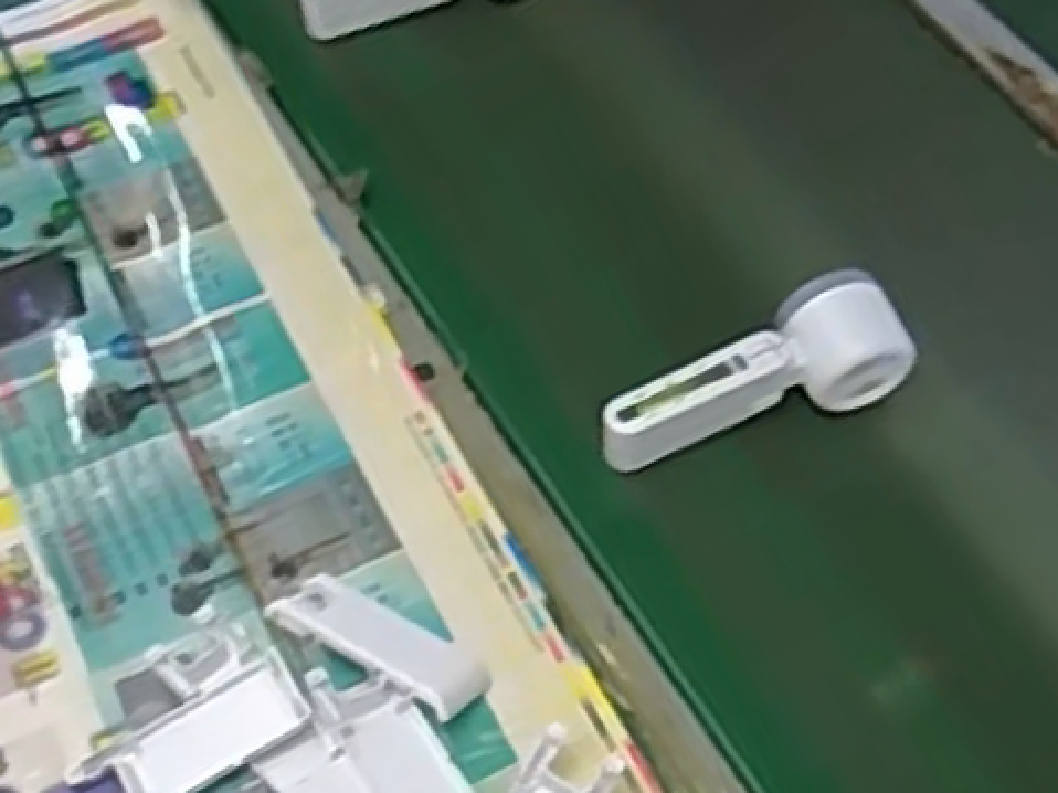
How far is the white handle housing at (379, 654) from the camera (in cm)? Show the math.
Opposite edges: (295, 591), (476, 700)
Physical size ≈ 9.8 cm
Apparent size = √((476 - 295)² + (700 - 591)²) = 211 px
Focal length ≈ 1460 px
Distance = focal length × physical size / apparent size = 1460 × 9.8 / 211 = 67.8 cm
